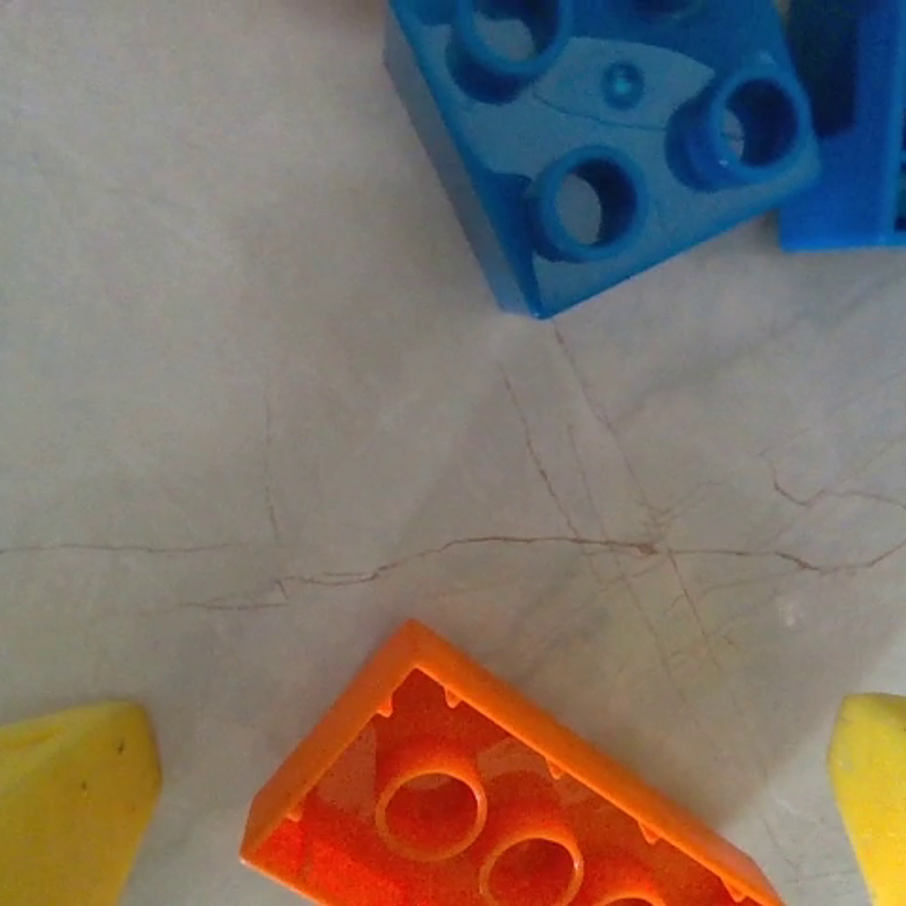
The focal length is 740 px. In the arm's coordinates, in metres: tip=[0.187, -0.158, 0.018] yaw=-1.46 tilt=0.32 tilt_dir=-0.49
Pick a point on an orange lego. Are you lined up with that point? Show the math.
Orange lego: at (438, 791)
Spot straight below the gripper: (489, 735)
Error right in the image ≈ -0.007 m
Error up in the image ≈ -0.005 m
Image right, in the arm's axes = (cos(yaw), sin(yaw)) = (cos(-1.46), sin(-1.46)) = (0.111, -0.994)
Image up, in the arm's axes = (-sin(yaw), cos(yaw)) = (0.994, 0.111)
Move = error right · image right + error up · image up = -0.007 · (0.111, -0.994) + (-0.005) · (0.994, 0.111) = (-0.006, 0.006) m
Target = tip + move = (0.187, -0.158) + (-0.006, 0.006) = (0.181, -0.152) m
Distance to move = √((-0.006)² + 0.006²) = 0.008 m
Lined up (within 0.02 m)? 0.008 < 0.02, so yes
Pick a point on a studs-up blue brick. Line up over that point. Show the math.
Studs-up blue brick: at (601, 136)
Spot straight below the gripper: (489, 735)
Error right in the image ≈ 0.008 m
Error up in the image ≈ 0.068 m
Image right, in the arm's axes = (cos(yaw), sin(yaw)) = (cos(-1.46), sin(-1.46)) = (0.111, -0.994)
Image up, in the arm's axes = (-sin(yaw), cos(yaw)) = (0.994, 0.111)
Move = error right · image right + error up · image up = 0.008 · (0.111, -0.994) + 0.068 · (0.994, 0.111) = (0.068, 0.000) m
Target = tip + move = (0.187, -0.158) + (0.068, 0.000) = (0.255, -0.158) m
Distance to move = √(0.068² + 0.000²) = 0.068 m
Lined up to begin with (within 0.02 m)? 0.068 ≥ 0.02, so no
